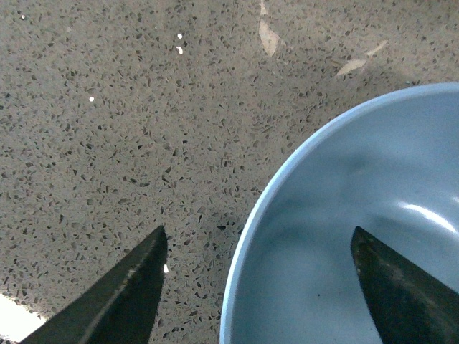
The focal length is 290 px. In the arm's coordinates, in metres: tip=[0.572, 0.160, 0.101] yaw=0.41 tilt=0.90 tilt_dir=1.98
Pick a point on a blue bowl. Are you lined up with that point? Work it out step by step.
Blue bowl: at (378, 170)
Going straight down, the gripper lands at: (254, 236)
Offset right in the picture ≈ 0.048 m
Offset up in the picture ≈ 0.026 m
Picture right, in the arm's axes = (cos(yaw), sin(yaw)) = (cos(0.41), sin(0.41)) = (0.917, 0.399)
Picture up, in the arm's axes = (-sin(yaw), cos(yaw)) = (-0.399, 0.917)
Move = offset right * picture right + offset up * picture up = 0.048 * (0.917, 0.399) + 0.026 * (-0.399, 0.917) = (0.034, 0.043) m
Target = tip + move = (0.572, 0.160) + (0.034, 0.043) = (0.606, 0.203) m
Distance to move = sqrt(0.034^2 + 0.043^2) = 0.055 m
Lined up (within 0.02 m)? 0.055 >= 0.02, so no
